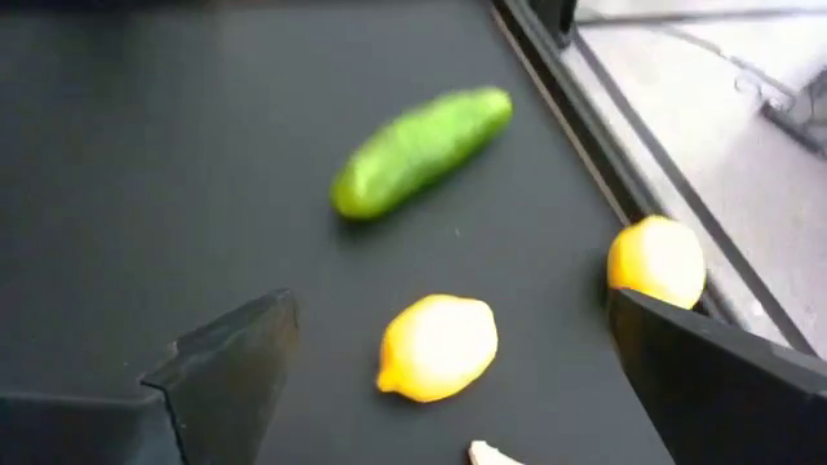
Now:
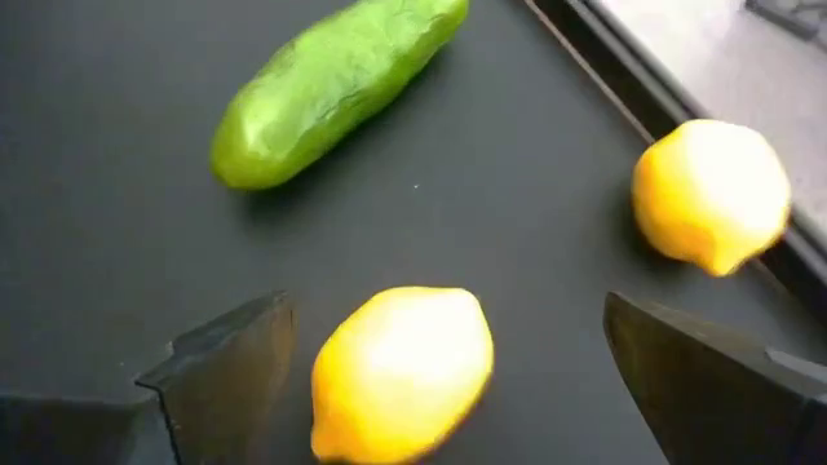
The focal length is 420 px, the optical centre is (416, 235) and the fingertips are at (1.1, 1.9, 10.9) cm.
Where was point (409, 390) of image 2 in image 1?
[444, 357]
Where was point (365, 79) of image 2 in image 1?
[435, 154]
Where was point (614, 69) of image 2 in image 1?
[610, 172]
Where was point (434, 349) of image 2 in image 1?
[462, 334]
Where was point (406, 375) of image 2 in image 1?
[443, 347]
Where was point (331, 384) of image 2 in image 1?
[394, 345]
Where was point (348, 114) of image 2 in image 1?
[420, 176]
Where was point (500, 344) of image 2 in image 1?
[502, 342]
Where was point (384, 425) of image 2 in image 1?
[427, 375]
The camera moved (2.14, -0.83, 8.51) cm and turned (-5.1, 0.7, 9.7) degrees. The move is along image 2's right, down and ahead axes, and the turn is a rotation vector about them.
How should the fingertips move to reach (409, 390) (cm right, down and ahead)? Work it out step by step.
Match in image 1: (444, 357)
Lens distortion: small
With the camera's turn undone = (444, 357) rotated by (5.1, -0.7, -9.7) degrees = (455, 312)
Shift in y = 312 - 390 = -78 px
Pixels from centre = 312 - 235 = 77 px
Depth = (focal length * move down - pixels from centre * move ahead) / shift = (420 * (-0.83) - 77 * 8.51) / (-78) = (-348.6 - 655.27) / (-78) = -1003.87 / (-78) = 12.9 cm
Right of the camera = (x - centre x) * depth / focal length = (409 - 416) * 12.9 / 420 = -0.2 cm
Down from the camera = (y - centre y) * depth / focal length = (390 - 235) * 12.9 / 420 = 4.8 cm
Offset = (right, down, depth) - fingertips = (-0.2, 4.8, 12.9) - (1.1, 1.9, 10.9) = (-1.3, 2.9, 2.0) cm
Between the fingers? no
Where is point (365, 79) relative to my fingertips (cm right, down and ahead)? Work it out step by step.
Match in image 1: (435, 154)
Lens distortion: small
With the camera's turn undone = (435, 154) rotated by (5.1, -0.7, -9.7) degrees = (413, 113)
Shift in x = 413 - 365 = 48 px
Pixels from centre = 413 - 416 = -3 px
Depth = (focal length * move right - pixels from centre * move ahead) / shift = (420 * 2.14 - (-3) * 8.51) / 48 = (898.8 - (-25.53)) / 48 = 924.33 / 48 = 19.3 cm
Right of the camera = (x - centre x) * depth / focal length = (365 - 416) * 19.3 / 420 = -2.3 cm
Down from the camera = (y - centre y) * depth / focal length = (79 - 235) * 19.3 / 420 = -7.2 cm
Offset = (right, down, depth) - fingertips = (-2.3, -7.2, 19.3) - (1.1, 1.9, 10.9) = (-3.4, -9.1, 8.4) cm
Between the fingers? no
